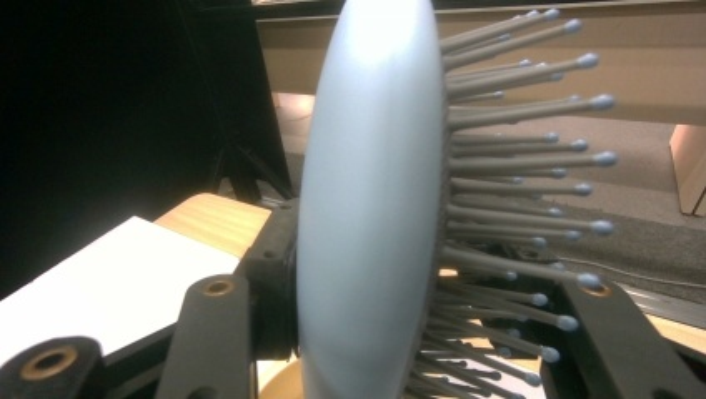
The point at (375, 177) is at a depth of 2.2in.
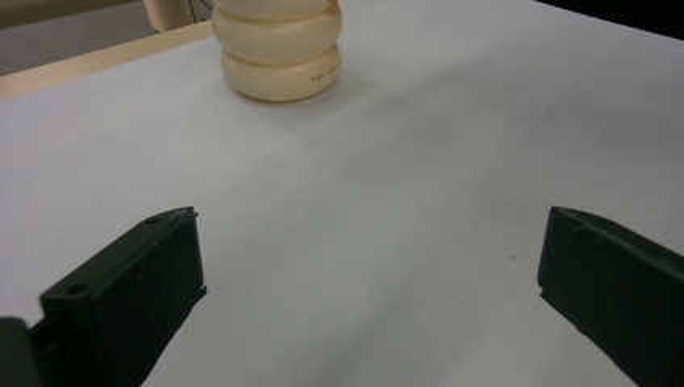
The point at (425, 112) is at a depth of 11.4in.
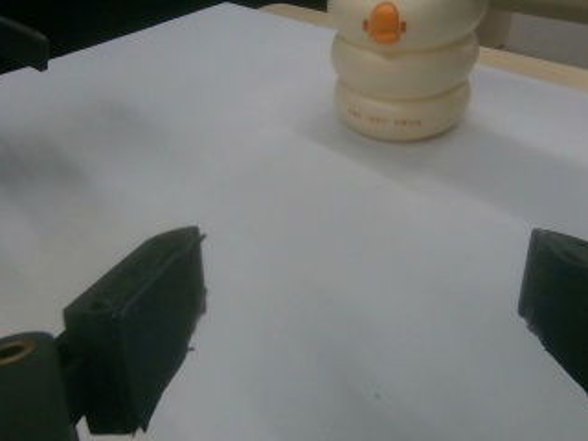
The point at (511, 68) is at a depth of 15.7in.
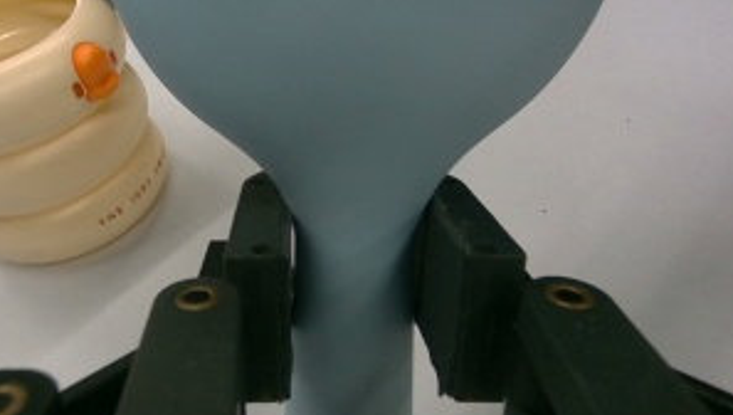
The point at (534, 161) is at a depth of 10.9in.
